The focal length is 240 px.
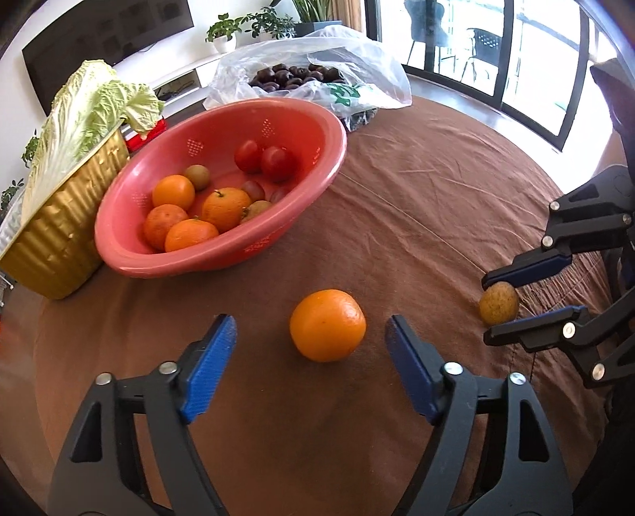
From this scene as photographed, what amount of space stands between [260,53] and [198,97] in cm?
183.0

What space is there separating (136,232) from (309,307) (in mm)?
144

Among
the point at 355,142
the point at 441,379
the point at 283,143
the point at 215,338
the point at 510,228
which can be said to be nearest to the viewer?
the point at 441,379

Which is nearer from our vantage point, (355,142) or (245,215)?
(245,215)

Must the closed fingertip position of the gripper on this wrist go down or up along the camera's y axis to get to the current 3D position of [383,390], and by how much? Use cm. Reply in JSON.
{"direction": "down", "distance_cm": 3.5}

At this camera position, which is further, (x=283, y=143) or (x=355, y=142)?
(x=355, y=142)

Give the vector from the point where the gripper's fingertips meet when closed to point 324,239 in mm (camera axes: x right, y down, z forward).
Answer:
(10, -44, 34)

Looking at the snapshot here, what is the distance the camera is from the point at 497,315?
0.322 ft

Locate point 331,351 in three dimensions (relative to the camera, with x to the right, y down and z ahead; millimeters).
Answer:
(10, 44, 104)

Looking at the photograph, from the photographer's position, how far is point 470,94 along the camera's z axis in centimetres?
140.5

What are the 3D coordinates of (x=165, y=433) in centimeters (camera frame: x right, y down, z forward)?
(-3.7, 4.5, 4.1)

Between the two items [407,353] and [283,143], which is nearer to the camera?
[407,353]

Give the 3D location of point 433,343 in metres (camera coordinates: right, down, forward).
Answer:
(0.068, 0.049, 0.117)

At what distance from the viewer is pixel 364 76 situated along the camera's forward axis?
28.2 cm

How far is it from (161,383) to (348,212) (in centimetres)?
15.7

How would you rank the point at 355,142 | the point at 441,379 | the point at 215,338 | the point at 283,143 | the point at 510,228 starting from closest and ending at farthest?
the point at 441,379, the point at 215,338, the point at 510,228, the point at 283,143, the point at 355,142

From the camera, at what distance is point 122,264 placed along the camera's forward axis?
0.10 metres

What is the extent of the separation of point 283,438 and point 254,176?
0.662 feet

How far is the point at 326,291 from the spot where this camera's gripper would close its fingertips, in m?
0.03

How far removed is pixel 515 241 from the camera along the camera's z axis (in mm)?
144

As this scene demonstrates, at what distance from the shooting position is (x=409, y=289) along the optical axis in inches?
5.39

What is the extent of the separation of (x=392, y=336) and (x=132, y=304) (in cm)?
18.0

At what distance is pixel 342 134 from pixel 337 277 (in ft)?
0.29

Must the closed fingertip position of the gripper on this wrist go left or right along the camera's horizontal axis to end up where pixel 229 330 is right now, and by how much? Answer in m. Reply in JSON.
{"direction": "left", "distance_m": 0.036}

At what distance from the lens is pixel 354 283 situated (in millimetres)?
144

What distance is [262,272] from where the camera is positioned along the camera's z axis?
0.15 meters

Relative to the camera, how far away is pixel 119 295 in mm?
155
